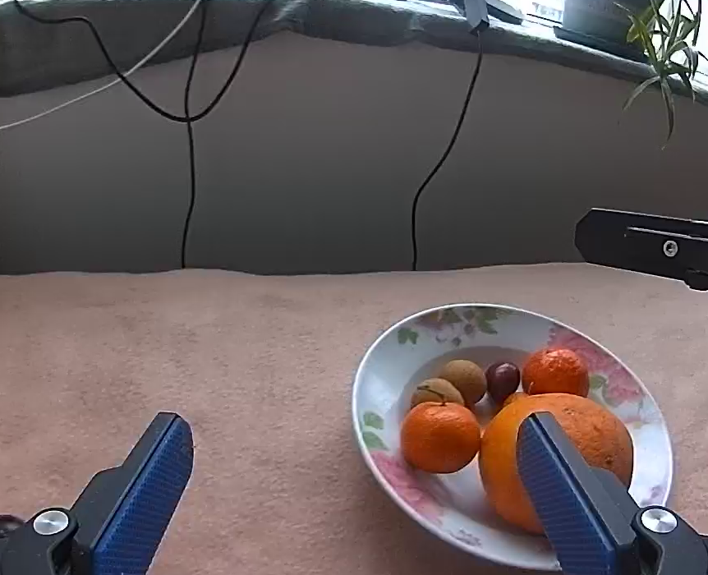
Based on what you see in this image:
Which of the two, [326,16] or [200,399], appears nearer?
[200,399]

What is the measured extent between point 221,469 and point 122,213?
31.3 cm

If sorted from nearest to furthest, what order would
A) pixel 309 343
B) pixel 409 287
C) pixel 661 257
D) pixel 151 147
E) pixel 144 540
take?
1. pixel 144 540
2. pixel 661 257
3. pixel 309 343
4. pixel 409 287
5. pixel 151 147

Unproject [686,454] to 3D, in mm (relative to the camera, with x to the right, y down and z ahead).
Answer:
(210, 106, 256)

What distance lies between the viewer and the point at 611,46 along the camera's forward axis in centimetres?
50.9

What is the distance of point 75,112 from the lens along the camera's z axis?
38.5 centimetres

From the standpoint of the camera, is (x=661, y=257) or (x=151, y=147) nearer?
(x=661, y=257)

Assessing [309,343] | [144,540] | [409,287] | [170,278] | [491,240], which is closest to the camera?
[144,540]

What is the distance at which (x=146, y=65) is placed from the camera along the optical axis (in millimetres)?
377

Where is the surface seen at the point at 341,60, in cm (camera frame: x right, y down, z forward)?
(-1.1, -20.2, 41.8)

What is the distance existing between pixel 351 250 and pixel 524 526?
1.214 feet

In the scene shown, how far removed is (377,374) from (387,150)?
0.279 meters

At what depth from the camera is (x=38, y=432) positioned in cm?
21.9

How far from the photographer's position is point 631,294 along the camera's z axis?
41.1 cm

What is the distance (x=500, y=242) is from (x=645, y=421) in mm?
350

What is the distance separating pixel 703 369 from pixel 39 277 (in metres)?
0.518

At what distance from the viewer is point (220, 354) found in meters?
0.289

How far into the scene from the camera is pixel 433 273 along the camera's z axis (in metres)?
0.398

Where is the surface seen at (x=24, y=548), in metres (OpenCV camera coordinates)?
(-0.054, 0.043, 0.061)

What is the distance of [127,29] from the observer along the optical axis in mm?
358

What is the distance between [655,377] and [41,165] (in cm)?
55.3

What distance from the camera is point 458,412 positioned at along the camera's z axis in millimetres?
218

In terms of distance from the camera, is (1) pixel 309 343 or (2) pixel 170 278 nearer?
(1) pixel 309 343
